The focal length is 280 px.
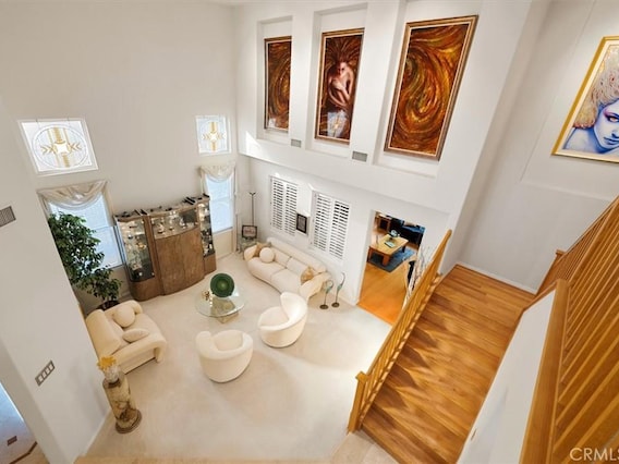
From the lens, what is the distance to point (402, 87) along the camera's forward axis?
4.60 metres

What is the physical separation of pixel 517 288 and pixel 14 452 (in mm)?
7632

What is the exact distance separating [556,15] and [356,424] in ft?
19.1

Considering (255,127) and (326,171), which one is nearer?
(326,171)

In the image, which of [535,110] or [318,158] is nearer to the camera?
[535,110]

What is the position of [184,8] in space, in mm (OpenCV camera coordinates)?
(-2500, -4456, 5528)

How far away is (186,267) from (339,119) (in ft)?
15.6

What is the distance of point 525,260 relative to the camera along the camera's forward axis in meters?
4.76

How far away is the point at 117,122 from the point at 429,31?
220 inches

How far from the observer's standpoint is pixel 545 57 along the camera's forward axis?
4000 mm

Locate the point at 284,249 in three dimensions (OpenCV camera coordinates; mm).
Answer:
(-674, 476, 7480)

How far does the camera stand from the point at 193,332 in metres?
5.62

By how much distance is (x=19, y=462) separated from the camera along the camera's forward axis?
3.39m

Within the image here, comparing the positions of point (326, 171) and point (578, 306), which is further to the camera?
point (326, 171)

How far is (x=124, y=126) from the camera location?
5.39 metres

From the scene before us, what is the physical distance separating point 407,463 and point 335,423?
1.29 m

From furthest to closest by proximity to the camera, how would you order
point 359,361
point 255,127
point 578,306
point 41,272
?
point 255,127 > point 359,361 > point 41,272 > point 578,306

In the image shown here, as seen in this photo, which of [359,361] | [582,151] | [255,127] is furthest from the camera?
[255,127]

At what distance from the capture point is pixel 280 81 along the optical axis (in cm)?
616

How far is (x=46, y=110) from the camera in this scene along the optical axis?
4.46 m

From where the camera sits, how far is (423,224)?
5.13 m

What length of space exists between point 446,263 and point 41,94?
23.3 feet

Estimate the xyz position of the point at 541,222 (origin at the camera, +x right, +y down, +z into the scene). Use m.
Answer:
(3.51, -0.14, 4.50)
